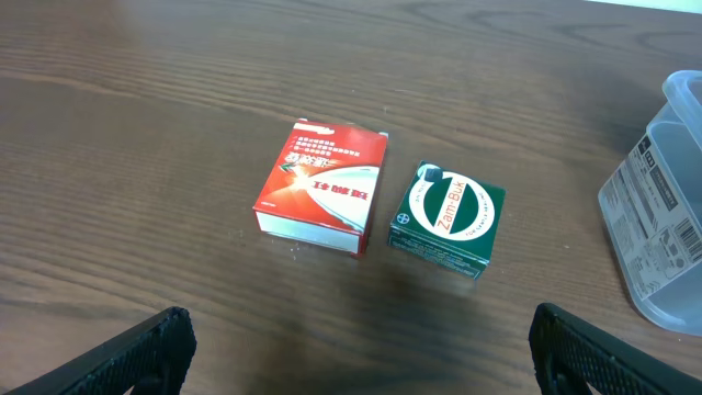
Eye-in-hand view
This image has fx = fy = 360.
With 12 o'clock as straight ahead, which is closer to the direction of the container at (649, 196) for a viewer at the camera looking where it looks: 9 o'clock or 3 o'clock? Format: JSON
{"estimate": "3 o'clock"}

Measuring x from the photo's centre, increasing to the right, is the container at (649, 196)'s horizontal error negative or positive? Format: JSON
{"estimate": "positive"}

